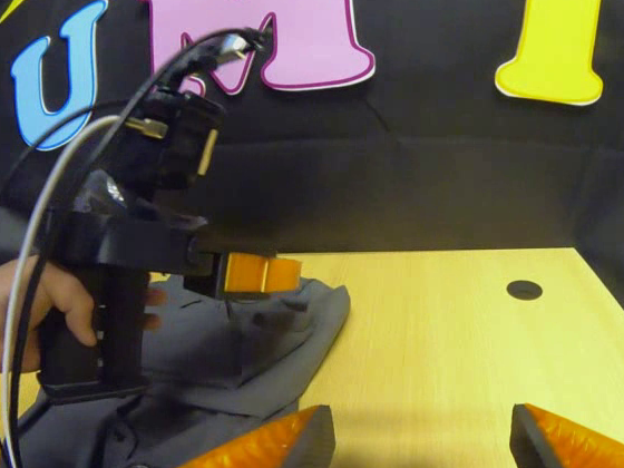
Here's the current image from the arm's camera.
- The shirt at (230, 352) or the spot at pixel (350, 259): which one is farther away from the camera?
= spot at pixel (350, 259)
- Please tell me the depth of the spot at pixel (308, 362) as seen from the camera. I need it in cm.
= 35.7
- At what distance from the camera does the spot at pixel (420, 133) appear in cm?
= 46.6
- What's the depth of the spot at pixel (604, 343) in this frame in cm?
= 29.2
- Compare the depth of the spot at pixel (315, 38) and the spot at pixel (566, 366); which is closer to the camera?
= spot at pixel (566, 366)
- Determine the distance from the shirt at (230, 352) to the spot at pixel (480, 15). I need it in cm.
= 55.2
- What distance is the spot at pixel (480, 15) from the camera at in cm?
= 34.1
